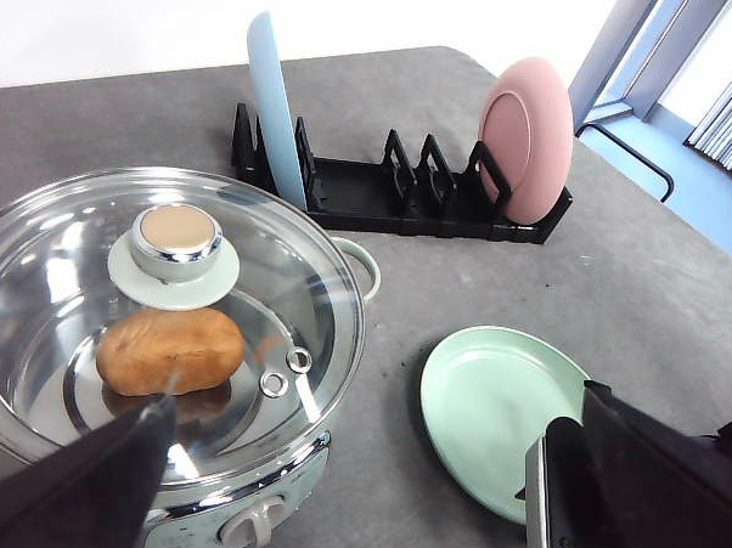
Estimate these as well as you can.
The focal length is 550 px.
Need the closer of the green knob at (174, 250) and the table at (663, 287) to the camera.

the green knob

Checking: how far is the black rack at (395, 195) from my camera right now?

around 27.2in

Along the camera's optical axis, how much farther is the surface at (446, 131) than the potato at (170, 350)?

around 20.3in

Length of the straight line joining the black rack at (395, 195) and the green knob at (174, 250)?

around 16.7in

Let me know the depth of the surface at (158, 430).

around 3.9in

